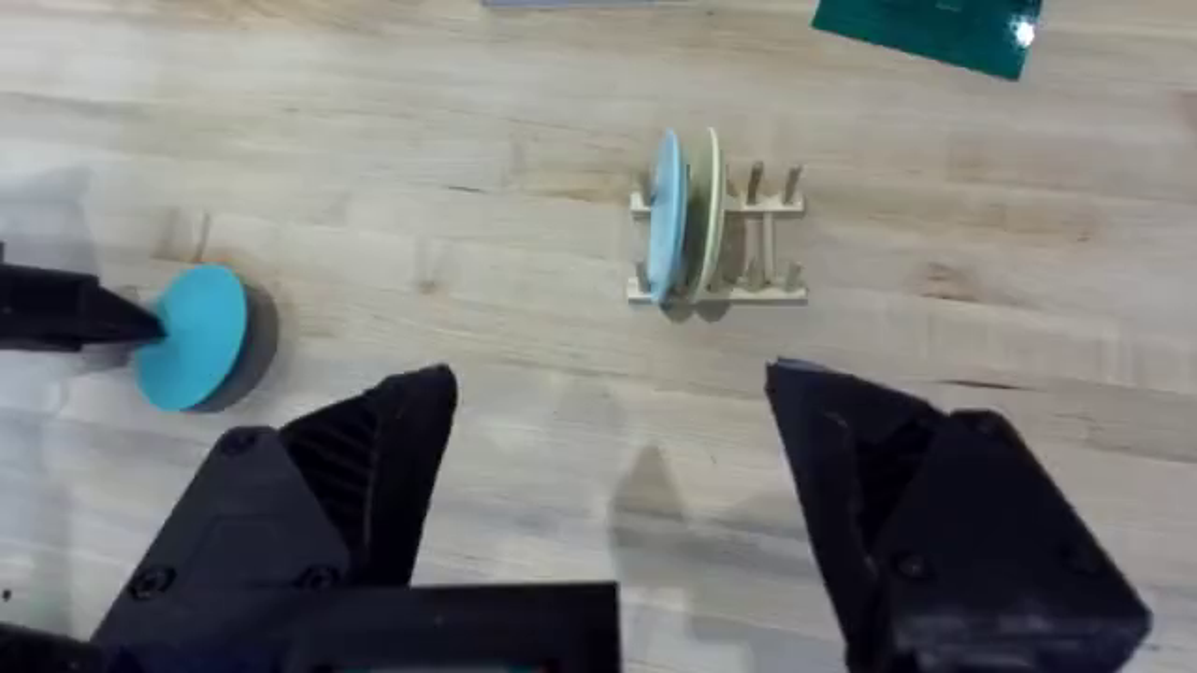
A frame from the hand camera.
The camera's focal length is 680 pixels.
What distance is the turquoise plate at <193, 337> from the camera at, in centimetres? Roughly 52.6 centimetres.
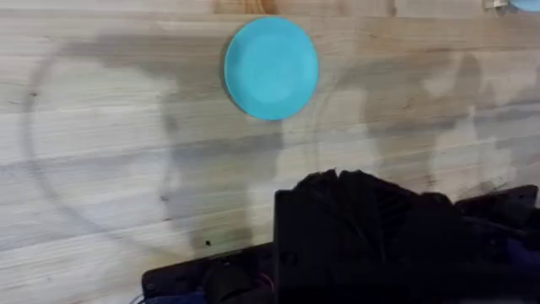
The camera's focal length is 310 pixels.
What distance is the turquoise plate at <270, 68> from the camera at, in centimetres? Roughly 35.6 centimetres.
